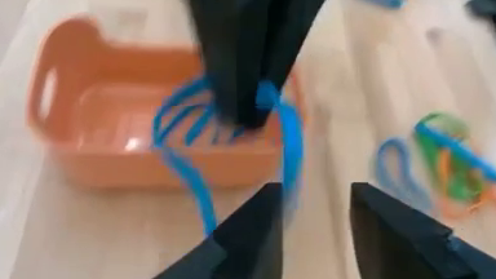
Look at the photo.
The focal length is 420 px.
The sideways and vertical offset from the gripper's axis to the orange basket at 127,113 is 117 millimeters left and 29 millimeters down.
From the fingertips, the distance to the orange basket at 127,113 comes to 219 millimeters.
